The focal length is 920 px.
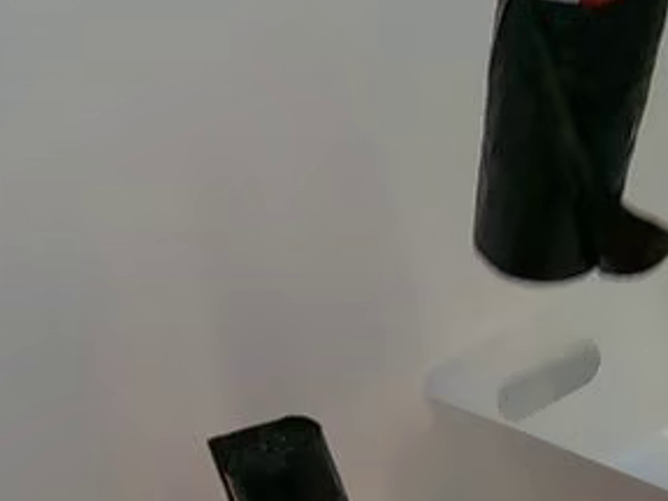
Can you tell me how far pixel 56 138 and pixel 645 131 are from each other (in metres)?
0.399

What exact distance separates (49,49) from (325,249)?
0.600 ft

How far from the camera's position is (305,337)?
51.1 cm

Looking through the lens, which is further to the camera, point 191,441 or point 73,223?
point 191,441

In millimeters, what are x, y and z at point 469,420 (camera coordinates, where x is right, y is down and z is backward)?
(67, 85, -460)

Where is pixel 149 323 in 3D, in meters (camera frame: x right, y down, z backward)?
(-0.094, 0.037, -0.459)

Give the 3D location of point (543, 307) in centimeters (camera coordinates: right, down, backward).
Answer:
(12.4, 3.5, -56.3)

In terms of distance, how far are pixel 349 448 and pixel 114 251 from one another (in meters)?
0.187

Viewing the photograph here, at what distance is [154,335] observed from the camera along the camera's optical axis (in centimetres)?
46.1

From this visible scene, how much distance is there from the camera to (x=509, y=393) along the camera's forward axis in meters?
0.550

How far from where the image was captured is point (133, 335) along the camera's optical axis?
45.4cm

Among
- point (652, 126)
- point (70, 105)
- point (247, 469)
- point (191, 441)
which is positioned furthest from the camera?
point (652, 126)

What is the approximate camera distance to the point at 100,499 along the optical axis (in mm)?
452

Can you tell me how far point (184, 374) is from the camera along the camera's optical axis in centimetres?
47.2

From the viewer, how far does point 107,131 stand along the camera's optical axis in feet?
1.440

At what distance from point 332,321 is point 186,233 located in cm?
10.4

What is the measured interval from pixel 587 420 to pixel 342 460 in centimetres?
15.4

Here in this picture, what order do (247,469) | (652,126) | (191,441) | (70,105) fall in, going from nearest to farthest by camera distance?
(247,469), (70,105), (191,441), (652,126)

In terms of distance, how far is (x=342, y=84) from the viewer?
20.02 inches

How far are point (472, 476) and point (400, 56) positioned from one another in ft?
0.768

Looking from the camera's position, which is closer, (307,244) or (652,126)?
(307,244)

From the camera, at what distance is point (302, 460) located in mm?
356

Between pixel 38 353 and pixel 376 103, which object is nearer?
pixel 38 353
